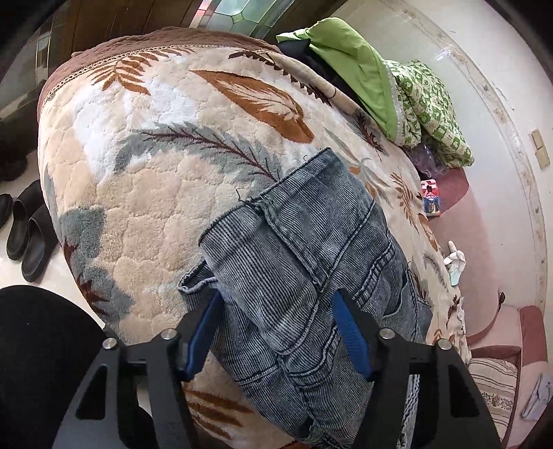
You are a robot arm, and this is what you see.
The pants at <304, 276> lie at roughly 0.108 m from the camera.
The z-distance from the camera to the surface at <439, 177> is 0.535 m.
The camera sees the bed at <145, 193> at a depth of 0.118 m.
The distance from the camera to the surface at <320, 210> comes out to 0.146 m.
